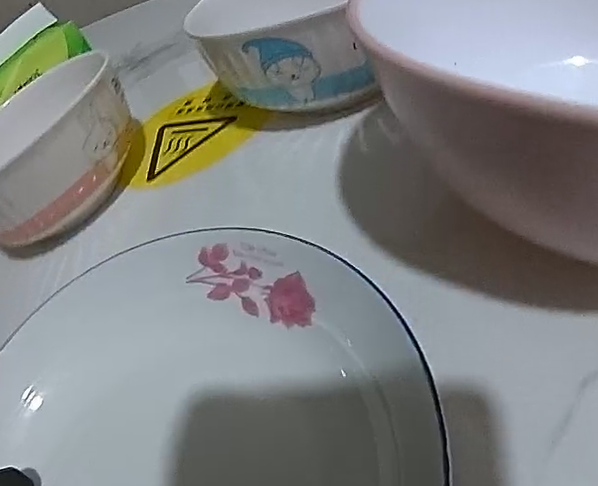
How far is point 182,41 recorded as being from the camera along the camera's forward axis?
1.399 ft

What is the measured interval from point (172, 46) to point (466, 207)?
1.073 ft

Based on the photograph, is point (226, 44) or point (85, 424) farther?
point (226, 44)

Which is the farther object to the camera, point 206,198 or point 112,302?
point 206,198

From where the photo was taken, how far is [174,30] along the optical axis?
46.0cm

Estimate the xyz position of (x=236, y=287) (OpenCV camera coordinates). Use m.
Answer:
(-0.019, 0.014, 0.169)

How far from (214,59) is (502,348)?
172 mm

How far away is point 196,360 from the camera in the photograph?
171 mm

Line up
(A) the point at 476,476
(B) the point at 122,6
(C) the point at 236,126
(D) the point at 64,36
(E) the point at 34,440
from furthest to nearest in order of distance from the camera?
1. (B) the point at 122,6
2. (D) the point at 64,36
3. (C) the point at 236,126
4. (E) the point at 34,440
5. (A) the point at 476,476

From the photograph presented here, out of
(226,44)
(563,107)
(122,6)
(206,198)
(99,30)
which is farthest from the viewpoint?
(122,6)

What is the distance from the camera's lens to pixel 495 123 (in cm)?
9.1

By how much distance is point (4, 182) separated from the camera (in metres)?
0.217

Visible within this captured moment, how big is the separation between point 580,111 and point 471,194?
5.3 centimetres

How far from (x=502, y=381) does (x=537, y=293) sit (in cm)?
3.2

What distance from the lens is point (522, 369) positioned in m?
0.135

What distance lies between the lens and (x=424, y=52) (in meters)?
0.160

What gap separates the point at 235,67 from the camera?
0.227 m

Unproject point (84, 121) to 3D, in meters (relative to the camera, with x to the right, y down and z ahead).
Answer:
(-0.097, -0.059, 0.232)

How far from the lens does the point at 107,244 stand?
0.813 ft

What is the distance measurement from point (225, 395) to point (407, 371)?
6.2cm

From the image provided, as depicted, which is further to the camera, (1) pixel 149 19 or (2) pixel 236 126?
(1) pixel 149 19

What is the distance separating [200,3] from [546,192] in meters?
0.222

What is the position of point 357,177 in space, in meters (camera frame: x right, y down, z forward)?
(0.023, -0.026, 0.216)
